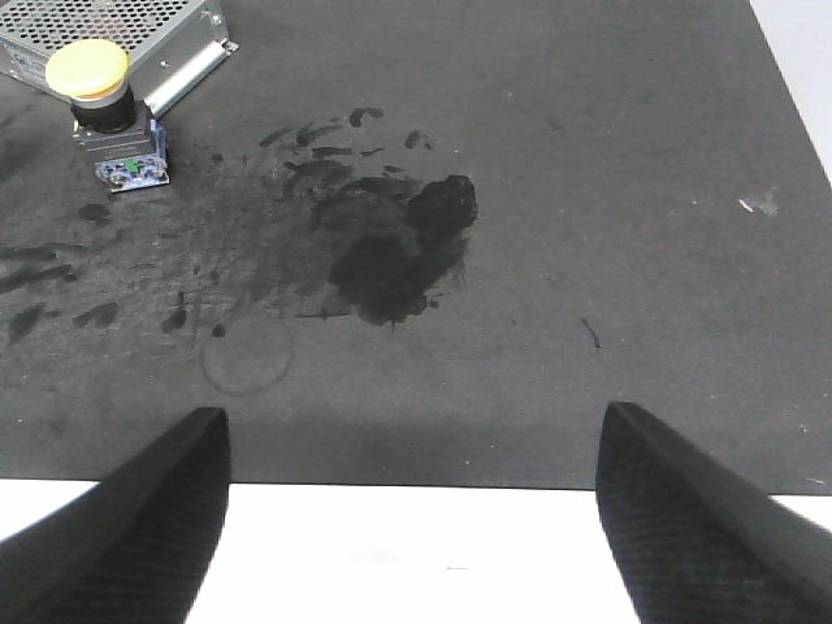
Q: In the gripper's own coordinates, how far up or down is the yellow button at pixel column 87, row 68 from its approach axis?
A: up: 5.9 centimetres
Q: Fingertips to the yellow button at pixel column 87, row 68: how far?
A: roughly 28.6 centimetres
